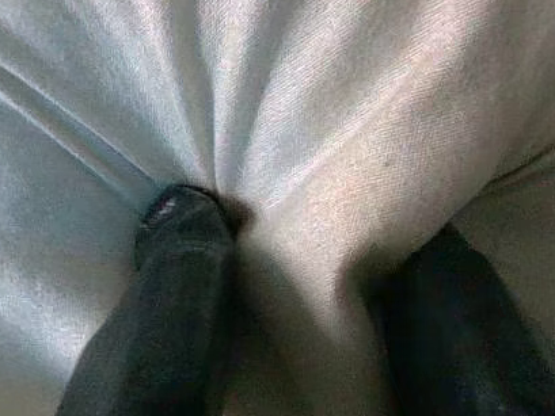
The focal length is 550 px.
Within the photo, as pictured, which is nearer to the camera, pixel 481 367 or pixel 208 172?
pixel 481 367

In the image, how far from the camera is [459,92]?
0.216 ft

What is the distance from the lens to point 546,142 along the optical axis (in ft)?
0.268

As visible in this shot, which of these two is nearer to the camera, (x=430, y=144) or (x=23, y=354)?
(x=430, y=144)

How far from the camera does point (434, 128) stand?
0.219ft

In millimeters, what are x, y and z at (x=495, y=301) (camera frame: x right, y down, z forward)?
(25, 11, 65)

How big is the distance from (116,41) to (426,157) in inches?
1.81

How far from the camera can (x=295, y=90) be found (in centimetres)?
7.3

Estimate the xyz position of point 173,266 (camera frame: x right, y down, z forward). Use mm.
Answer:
(-14, 8, 72)

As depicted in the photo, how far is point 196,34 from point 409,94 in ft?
0.098

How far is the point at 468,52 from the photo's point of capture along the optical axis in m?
0.065

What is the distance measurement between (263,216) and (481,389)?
0.124 ft

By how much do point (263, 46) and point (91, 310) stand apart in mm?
50

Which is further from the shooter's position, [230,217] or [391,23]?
[230,217]

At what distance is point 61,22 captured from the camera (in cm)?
7.7

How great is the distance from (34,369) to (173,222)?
0.109ft

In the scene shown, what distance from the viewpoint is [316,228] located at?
72 mm

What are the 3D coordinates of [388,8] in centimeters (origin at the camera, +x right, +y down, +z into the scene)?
(1.3, -2.4, 6.6)

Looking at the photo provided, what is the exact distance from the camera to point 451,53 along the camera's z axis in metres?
0.065

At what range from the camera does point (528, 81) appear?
0.069m

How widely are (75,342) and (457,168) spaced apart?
0.063 metres
